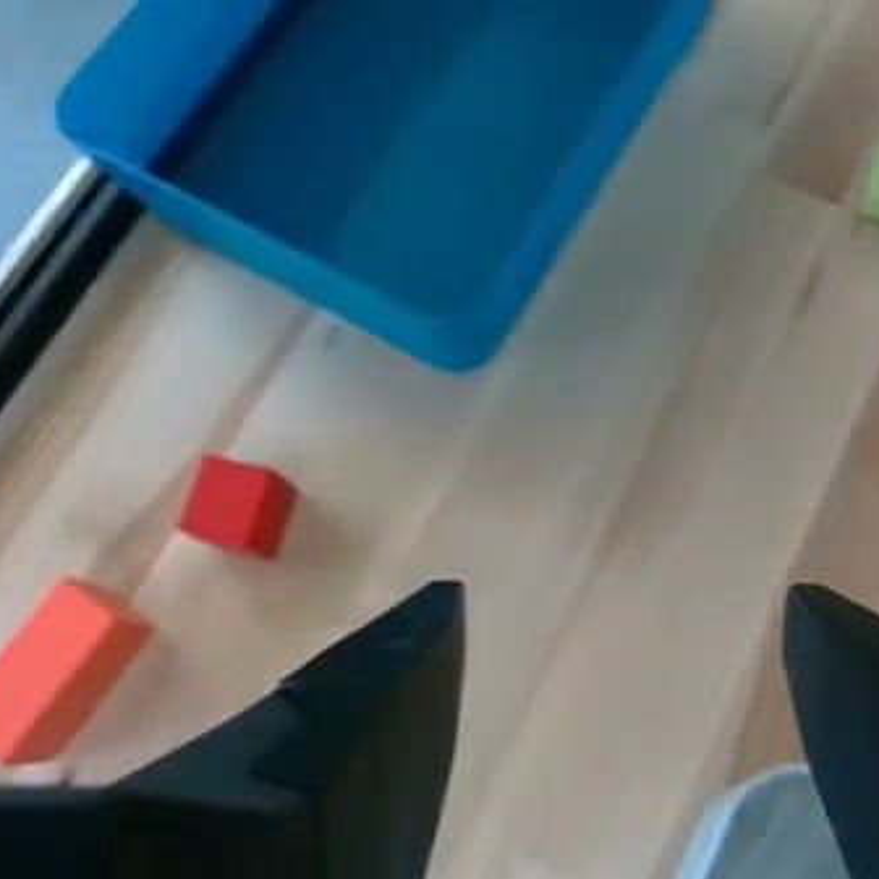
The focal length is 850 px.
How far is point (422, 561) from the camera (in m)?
0.331
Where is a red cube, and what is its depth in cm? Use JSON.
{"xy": [234, 503], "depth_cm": 30.8}
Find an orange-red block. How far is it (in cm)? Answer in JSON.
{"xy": [51, 665], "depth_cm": 29.1}
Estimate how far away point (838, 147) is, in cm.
37.8
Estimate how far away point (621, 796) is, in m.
0.302
